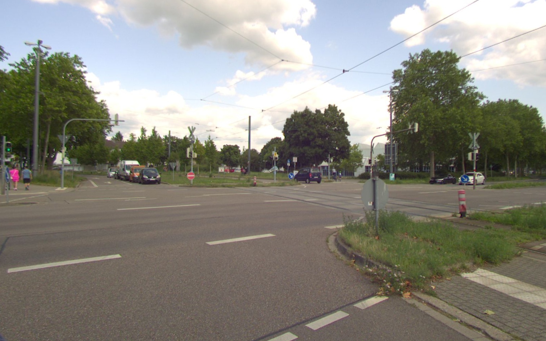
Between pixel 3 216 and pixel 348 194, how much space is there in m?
17.0

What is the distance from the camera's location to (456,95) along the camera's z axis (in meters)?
49.0

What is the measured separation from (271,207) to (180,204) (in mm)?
3720

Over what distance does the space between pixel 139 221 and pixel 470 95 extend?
49230 mm

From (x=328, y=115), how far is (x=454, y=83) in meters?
21.1

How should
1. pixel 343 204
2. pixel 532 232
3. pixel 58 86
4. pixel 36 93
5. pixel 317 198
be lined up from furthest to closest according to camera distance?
pixel 58 86 > pixel 36 93 > pixel 317 198 > pixel 343 204 > pixel 532 232

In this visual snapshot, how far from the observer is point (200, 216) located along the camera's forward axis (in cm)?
1063

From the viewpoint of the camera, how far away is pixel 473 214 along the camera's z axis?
1157 cm

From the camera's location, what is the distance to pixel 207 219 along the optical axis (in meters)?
9.96

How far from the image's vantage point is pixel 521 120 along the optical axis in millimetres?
76211

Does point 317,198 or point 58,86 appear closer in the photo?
point 317,198

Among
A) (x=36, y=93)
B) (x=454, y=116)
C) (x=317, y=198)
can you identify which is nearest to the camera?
(x=317, y=198)

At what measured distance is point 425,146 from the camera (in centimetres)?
5643

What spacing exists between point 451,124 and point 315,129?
71.3ft

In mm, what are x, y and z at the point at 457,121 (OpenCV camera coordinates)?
(25797, -6647, 49660)

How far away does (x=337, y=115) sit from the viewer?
211 ft

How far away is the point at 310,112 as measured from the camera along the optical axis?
213 feet

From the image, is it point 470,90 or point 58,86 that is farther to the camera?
point 470,90

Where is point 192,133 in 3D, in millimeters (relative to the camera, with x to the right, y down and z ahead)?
(-7272, -3246, 32626)

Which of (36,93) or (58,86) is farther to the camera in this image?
(58,86)

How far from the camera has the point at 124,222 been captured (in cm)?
952

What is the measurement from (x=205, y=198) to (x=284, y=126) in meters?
47.2

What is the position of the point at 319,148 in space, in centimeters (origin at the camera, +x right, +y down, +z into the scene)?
(795, -360, 6052)
